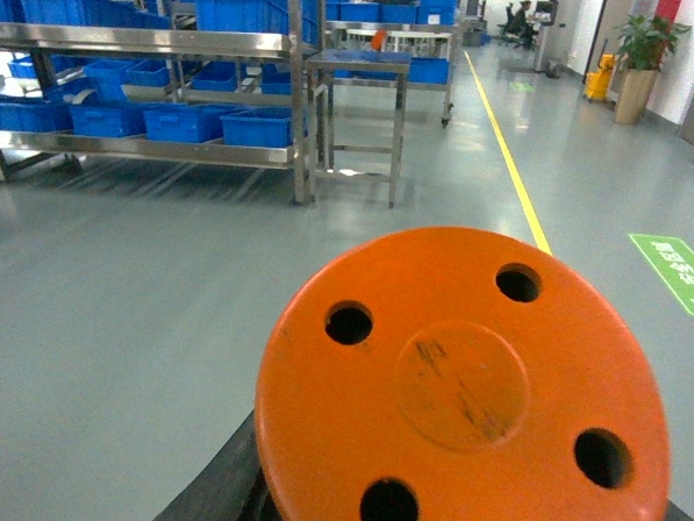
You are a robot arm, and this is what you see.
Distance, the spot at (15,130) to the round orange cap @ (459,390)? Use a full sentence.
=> The straight-line distance between the spot at (15,130) and the round orange cap @ (459,390) is 325.0 cm.
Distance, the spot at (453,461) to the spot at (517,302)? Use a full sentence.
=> The straight-line distance between the spot at (453,461) and the spot at (517,302) is 3.0 cm.
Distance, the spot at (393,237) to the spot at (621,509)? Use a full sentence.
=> The straight-line distance between the spot at (393,237) and the spot at (621,509) is 5.9 cm.
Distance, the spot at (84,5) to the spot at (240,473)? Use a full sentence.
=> The straight-line distance between the spot at (84,5) and the spot at (240,473) is 280.6 cm.
